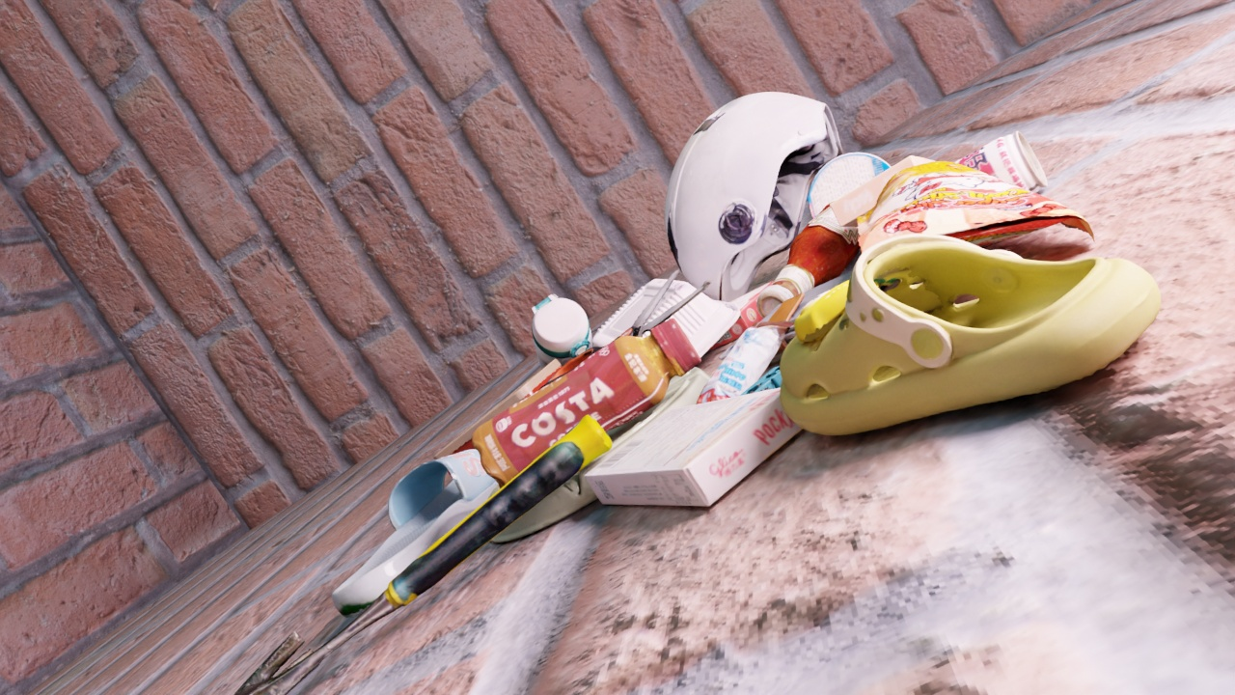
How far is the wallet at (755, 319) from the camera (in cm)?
69.3
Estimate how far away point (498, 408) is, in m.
0.92
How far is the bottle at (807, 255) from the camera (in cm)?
86.0
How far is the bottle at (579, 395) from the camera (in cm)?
65.6
